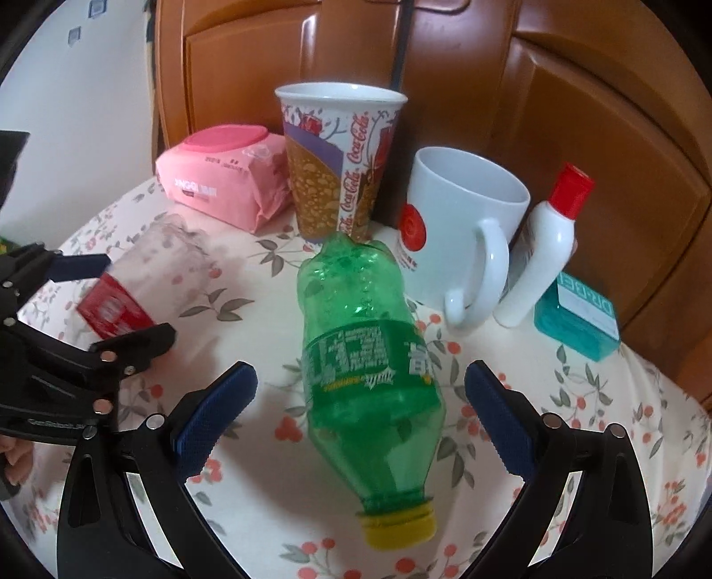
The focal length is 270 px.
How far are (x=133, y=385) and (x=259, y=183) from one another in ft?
0.580

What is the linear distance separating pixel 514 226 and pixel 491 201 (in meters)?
0.027

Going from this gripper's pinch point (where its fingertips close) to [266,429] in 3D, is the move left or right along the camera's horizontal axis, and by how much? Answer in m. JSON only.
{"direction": "left", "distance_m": 0.049}

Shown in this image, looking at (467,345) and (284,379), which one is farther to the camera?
(467,345)

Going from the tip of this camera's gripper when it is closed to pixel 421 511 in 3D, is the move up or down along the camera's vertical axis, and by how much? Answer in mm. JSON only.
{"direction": "down", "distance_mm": 46}

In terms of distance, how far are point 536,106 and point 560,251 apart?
10.8 centimetres

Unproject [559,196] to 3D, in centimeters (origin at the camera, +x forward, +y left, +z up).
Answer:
(12.6, -12.6, 5.8)

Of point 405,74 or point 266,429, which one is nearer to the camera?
point 266,429

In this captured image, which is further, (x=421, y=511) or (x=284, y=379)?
(x=284, y=379)

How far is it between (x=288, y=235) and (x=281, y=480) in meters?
0.195

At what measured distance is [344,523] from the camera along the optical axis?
0.100 meters

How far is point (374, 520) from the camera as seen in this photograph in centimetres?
7.6

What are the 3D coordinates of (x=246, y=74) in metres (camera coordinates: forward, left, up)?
(0.208, 0.115, 0.232)

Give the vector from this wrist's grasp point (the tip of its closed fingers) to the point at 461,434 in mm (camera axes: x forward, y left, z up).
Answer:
(7, -62, -47)

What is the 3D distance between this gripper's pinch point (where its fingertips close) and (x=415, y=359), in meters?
0.037

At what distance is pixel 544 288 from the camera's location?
0.151 metres

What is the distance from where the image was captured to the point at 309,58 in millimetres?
175

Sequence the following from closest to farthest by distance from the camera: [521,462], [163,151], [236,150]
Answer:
[521,462]
[236,150]
[163,151]

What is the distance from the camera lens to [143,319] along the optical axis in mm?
120

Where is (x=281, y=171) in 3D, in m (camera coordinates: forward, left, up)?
(0.215, 0.062, 0.103)

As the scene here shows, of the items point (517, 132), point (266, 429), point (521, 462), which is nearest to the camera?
point (521, 462)

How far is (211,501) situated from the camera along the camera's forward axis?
9.7 centimetres

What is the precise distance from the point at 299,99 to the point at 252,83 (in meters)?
0.159

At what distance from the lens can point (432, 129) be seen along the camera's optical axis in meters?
0.181

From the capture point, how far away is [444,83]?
0.497 feet

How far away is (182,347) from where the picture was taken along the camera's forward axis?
0.510ft

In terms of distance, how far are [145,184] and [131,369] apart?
0.365m
